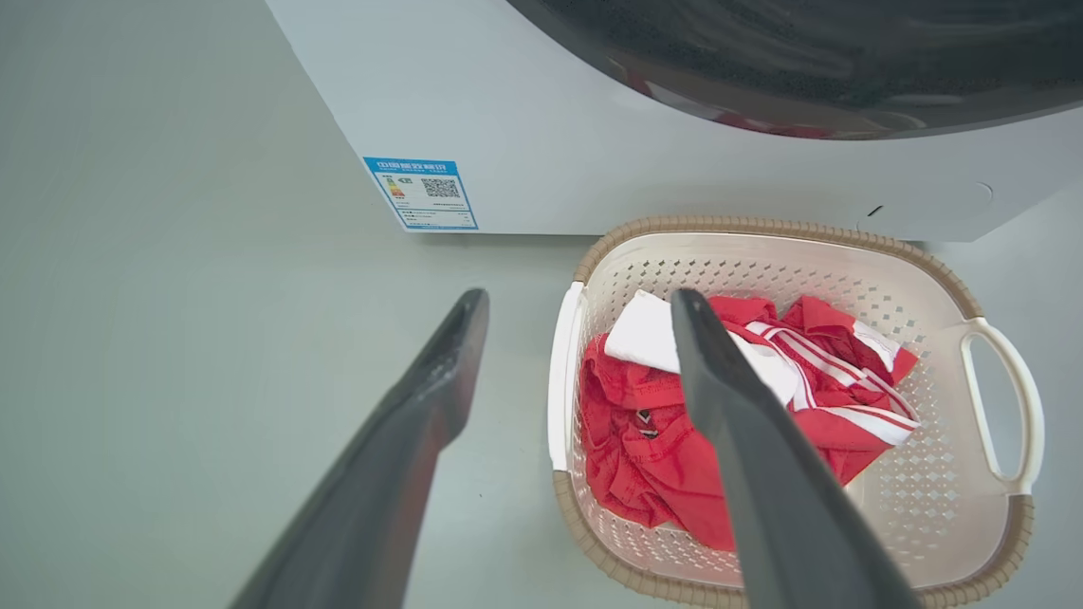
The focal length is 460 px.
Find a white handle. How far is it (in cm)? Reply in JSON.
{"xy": [561, 378], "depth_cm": 28.4}
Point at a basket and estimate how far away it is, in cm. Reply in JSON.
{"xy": [945, 510], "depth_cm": 31.0}
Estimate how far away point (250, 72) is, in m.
0.566
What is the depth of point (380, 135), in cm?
33.4
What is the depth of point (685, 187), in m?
0.386
